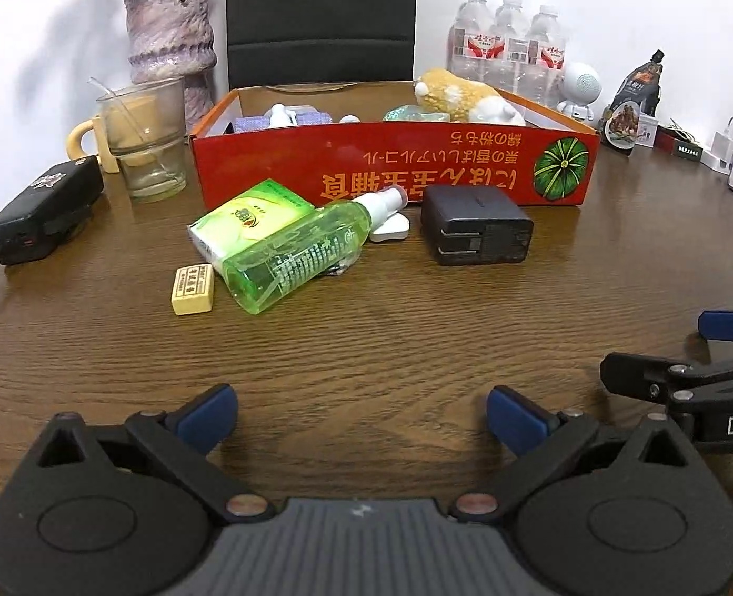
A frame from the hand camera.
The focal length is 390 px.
Compare point (211, 245) with point (178, 215): which one is closer to the camera? Tell me briefly.
That's point (211, 245).
Compare point (505, 129) with point (333, 217): which one is closer to the camera? Tell me briefly.
That's point (333, 217).
Compare point (329, 453) with point (111, 75): which one is closer to the camera? Tell me briefly.
That's point (329, 453).
Where along the depth axis is point (651, 224), counting from the camera (cm)? Tell me briefly.
About 30.4 centimetres from the camera.
Estimate, in the real 3D scene, the distance from point (329, 453) to point (333, 217). (Unit: cm) Tell me briefly.
About 12.6 centimetres.
How far apart are point (178, 215) and point (651, 224) in real space, point to point (cm)? Tell me briefly.
Best guess: 43.0 centimetres.
